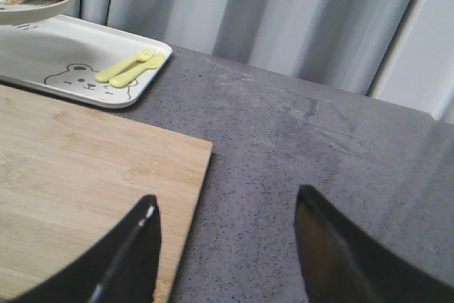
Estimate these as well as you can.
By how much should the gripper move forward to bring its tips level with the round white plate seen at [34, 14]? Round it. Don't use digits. Thirty-six centimetres.
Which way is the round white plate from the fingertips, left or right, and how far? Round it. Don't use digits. Left by twenty-three centimetres.
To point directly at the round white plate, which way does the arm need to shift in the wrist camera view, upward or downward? Up.
